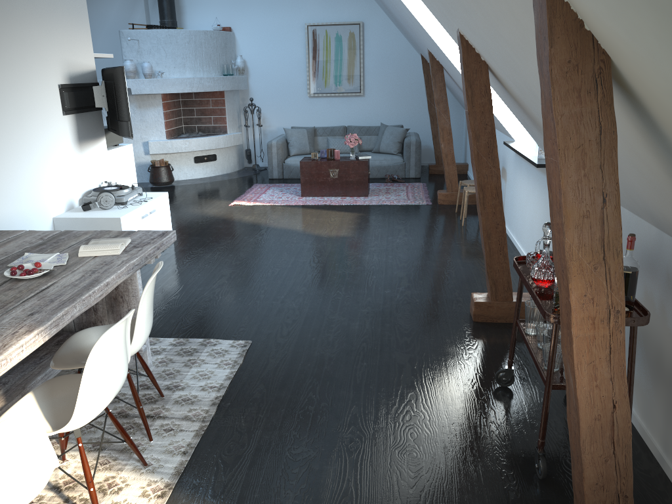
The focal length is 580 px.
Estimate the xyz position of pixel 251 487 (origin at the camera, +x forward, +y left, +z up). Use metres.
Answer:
(2.42, 0.35, -0.98)

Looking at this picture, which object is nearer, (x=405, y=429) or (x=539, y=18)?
(x=539, y=18)

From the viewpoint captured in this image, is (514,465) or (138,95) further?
(138,95)

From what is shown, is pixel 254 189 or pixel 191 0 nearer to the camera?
pixel 254 189

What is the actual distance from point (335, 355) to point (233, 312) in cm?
102

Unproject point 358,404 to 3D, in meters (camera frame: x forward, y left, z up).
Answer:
(3.00, -0.12, -0.79)

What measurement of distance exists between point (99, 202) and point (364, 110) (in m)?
5.98

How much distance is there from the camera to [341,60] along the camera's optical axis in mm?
9893

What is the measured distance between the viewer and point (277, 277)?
192 inches

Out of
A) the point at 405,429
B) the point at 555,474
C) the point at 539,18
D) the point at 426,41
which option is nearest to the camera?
the point at 539,18

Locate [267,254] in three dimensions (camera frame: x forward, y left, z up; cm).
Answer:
(549, 65, -3)

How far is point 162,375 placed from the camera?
333 centimetres

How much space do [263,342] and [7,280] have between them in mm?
1555

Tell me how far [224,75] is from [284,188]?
2448 millimetres

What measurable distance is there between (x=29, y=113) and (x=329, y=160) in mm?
3986

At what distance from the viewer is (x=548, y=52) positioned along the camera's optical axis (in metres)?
1.46

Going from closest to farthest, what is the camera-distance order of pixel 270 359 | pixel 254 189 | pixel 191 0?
1. pixel 270 359
2. pixel 254 189
3. pixel 191 0

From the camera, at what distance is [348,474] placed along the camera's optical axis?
2.48 metres

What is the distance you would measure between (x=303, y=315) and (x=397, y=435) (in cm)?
152

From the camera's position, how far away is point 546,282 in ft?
8.29

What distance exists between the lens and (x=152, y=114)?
360 inches

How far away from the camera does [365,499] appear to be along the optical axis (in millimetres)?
2338

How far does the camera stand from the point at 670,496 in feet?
7.58
